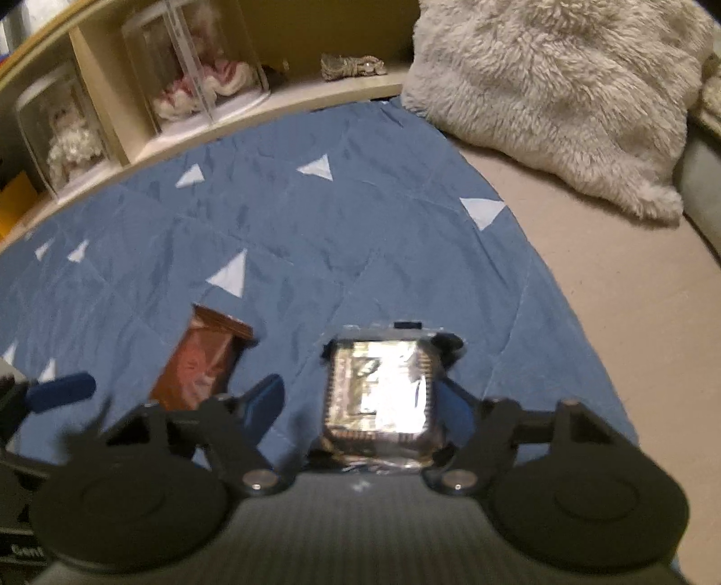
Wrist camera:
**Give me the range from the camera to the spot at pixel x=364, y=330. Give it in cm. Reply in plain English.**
The spot at pixel x=364, y=330 is at a depth of 18 centimetres.

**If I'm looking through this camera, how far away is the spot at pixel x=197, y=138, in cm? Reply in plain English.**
In this image, the depth of the spot at pixel x=197, y=138 is roughly 38 centimetres.

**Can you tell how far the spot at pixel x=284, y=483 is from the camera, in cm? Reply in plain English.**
The z-distance from the camera to the spot at pixel x=284, y=483 is 6 centimetres.

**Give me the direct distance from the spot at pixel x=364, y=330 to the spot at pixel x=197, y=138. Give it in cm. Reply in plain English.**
The 3D distance between the spot at pixel x=364, y=330 and the spot at pixel x=197, y=138 comes to 39 centimetres.

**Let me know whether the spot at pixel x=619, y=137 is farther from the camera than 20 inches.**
No

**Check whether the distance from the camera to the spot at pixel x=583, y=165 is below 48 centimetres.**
Yes

